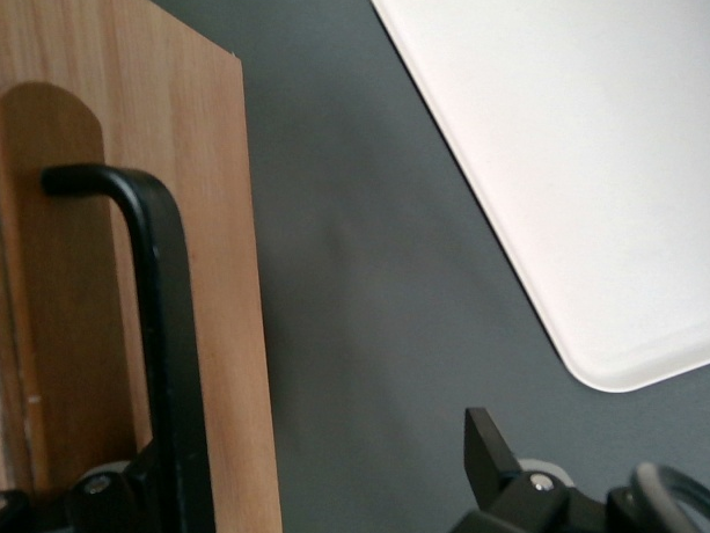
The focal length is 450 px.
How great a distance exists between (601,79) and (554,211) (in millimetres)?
95

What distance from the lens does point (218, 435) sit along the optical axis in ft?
0.563

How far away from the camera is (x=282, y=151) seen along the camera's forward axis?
38.1 cm

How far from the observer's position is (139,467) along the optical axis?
0.354ft

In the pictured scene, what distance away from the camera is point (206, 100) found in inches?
7.35

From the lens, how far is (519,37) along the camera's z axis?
0.317 m

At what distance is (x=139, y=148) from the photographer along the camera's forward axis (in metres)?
0.147

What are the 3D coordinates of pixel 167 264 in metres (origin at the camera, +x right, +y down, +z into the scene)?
(-0.044, 0.000, 0.104)

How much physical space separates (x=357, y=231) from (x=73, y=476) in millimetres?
280

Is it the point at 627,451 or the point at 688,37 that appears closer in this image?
the point at 688,37

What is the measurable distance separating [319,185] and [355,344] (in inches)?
5.42

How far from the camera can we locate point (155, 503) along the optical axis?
0.357 feet

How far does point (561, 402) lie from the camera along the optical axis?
0.337m

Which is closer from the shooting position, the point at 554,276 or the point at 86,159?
the point at 86,159

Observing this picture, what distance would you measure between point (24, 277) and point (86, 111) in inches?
1.98

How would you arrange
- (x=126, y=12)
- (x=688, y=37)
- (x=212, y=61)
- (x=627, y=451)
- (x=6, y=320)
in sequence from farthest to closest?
(x=627, y=451)
(x=688, y=37)
(x=212, y=61)
(x=126, y=12)
(x=6, y=320)

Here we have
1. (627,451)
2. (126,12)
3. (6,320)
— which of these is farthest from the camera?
(627,451)

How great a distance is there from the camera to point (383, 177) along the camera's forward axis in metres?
0.358

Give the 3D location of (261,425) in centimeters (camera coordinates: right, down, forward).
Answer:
(-4.3, 7.3, 20.5)

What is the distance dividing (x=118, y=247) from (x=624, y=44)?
336 millimetres

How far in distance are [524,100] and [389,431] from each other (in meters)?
0.284

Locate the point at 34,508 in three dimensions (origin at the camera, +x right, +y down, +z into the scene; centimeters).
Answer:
(-7.2, 5.4, 10.0)
